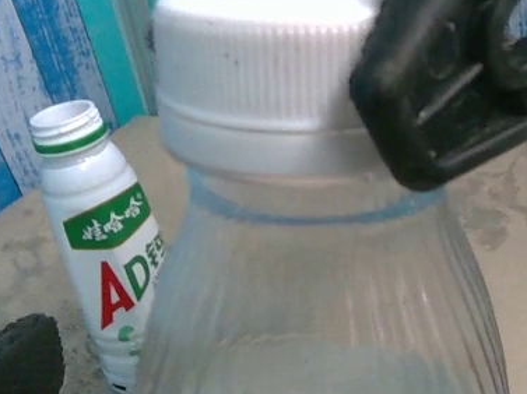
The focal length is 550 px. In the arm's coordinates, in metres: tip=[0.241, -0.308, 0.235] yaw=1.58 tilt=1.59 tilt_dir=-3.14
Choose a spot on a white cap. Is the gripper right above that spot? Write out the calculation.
White cap: pixel (263, 46)
Going straight down, the gripper lands at: (310, 340)
Error right in the picture ≈ 0.005 m (as if seen from straight overhead; perspective puts the point's pixel left of the landing spot)
Error up in the picture ≈ -0.020 m (as if seen from straight overhead; perspective puts the point's pixel above the landing spot)
Picture right, in the arm's axes = (cos(yaw), sin(yaw)) = (cos(1.58), sin(1.58)) = (-0.009, 1.000)
Picture up, in the arm's axes = (-sin(yaw), cos(yaw)) = (-1.000, -0.009)
Move = error right × picture right + error up × picture up = 0.005 × (-0.009, 1.000) + (-0.020) × (-1.000, -0.009) = (0.020, 0.005) m
Goal = tip + move = (0.241, -0.308) + (0.020, 0.005) = (0.261, -0.303) m
Length of the move = √(0.020² + 0.005²) = 0.021 m
Lined up (within 0.02 m)? 0.021 ≥ 0.02, so no
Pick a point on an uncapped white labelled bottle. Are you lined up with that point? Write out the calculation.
Uncapped white labelled bottle: pixel (106, 235)
Going straight down, the gripper lands at: (310, 340)
Error right in the picture ≈ -0.131 m
Error up in the picture ≈ 0.184 m
Picture right, in the arm's axes = (cos(yaw), sin(yaw)) = (cos(1.58), sin(1.58)) = (-0.009, 1.000)
Picture up, in the arm's axes = (-sin(yaw), cos(yaw)) = (-1.000, -0.009)
Move = error right × picture right + error up × picture up = -0.131 × (-0.009, 1.000) + 0.184 × (-1.000, -0.009) = (-0.183, -0.133) m
Goal = tip + move = (0.241, -0.308) + (-0.183, -0.133) = (0.058, -0.441) m
Length of the move = √((-0.183)² + (-0.133)²) = 0.226 m
Lined up (within 0.02 m)? 0.226 ≥ 0.02, so no
